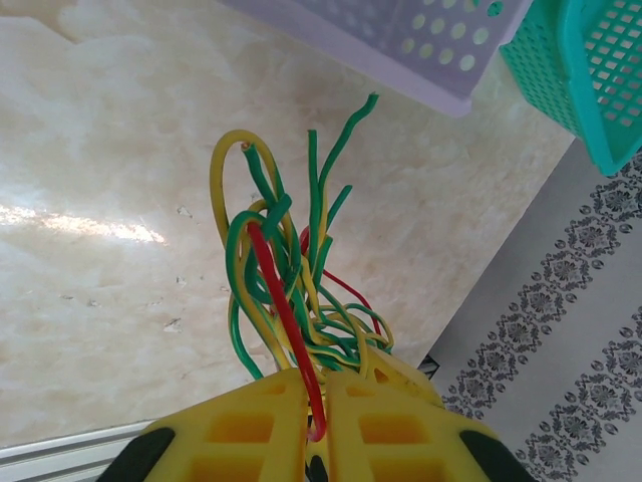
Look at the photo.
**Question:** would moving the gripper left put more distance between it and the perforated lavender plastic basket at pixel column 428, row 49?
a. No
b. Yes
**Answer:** b

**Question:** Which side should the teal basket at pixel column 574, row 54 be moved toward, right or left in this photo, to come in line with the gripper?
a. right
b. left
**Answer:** b

